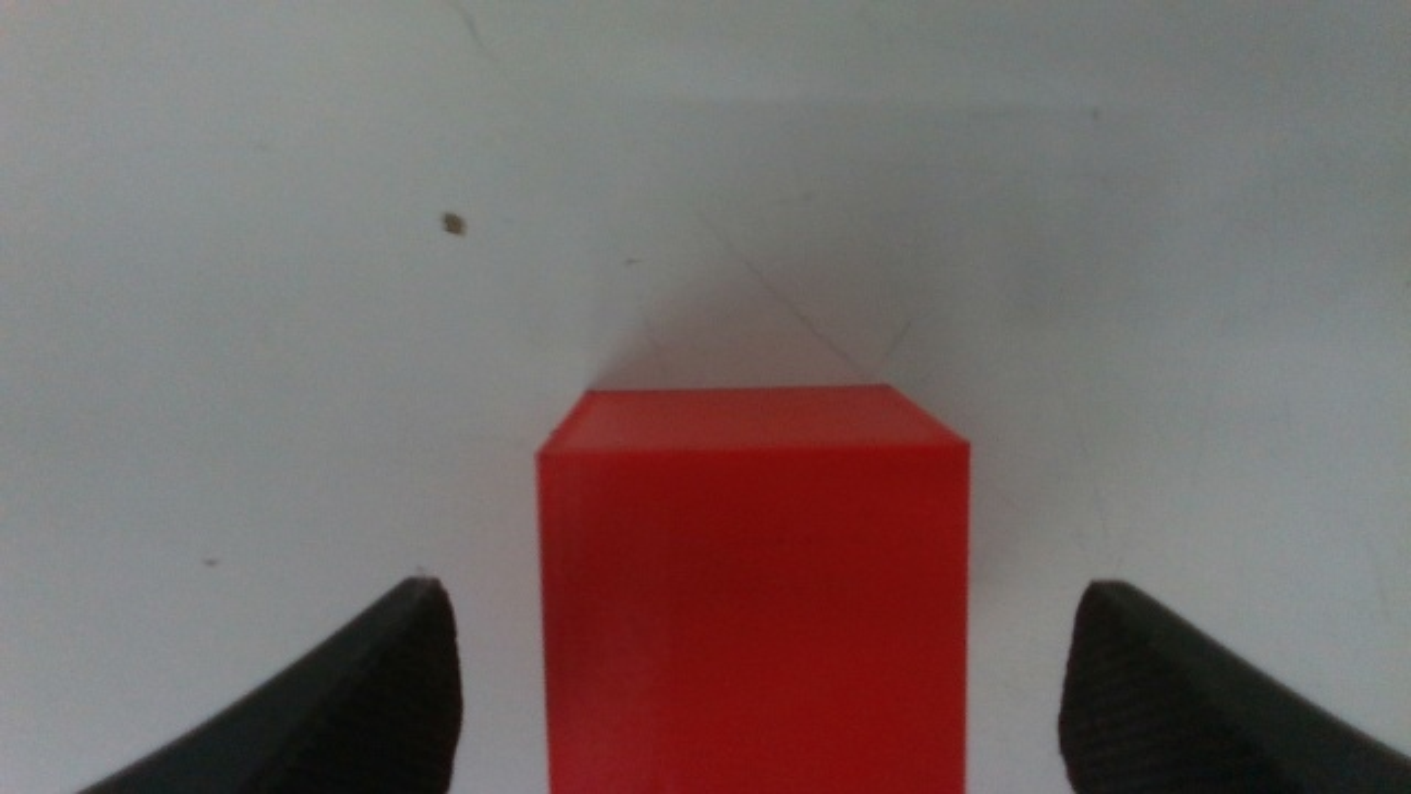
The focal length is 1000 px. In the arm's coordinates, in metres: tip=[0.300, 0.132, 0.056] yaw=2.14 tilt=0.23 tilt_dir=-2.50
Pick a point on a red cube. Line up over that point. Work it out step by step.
Red cube: at (750, 583)
Spot straight below the gripper: (761, 658)
Gap right in the image ≈ -0.001 m
Gap up in the image ≈ 0.009 m
Image right, in the arm's axes = (cos(yaw), sin(yaw)) = (cos(2.14), sin(2.14)) = (-0.539, 0.842)
Image up, in the arm's axes = (-sin(yaw), cos(yaw)) = (-0.842, -0.539)
Move = gap right × image right + gap up × image up = -0.001 × (-0.539, 0.842) + 0.009 × (-0.842, -0.539) = (-0.007, -0.006) m
New position = tip + move = (0.300, 0.132) + (-0.007, -0.006) = (0.293, 0.126) m
Length of the move = √((-0.007)² + (-0.006)²) = 0.009 m
Lined up already (within 0.02 m)? 0.009 < 0.02, so yes
